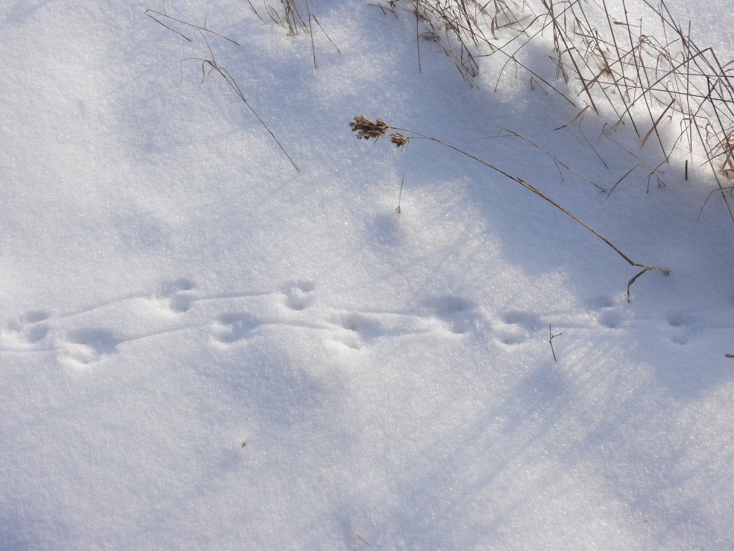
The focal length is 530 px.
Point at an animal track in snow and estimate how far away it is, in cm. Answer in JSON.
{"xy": [90, 345], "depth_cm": 38.4}
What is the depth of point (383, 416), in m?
0.351
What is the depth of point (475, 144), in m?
0.426
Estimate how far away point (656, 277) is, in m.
0.387
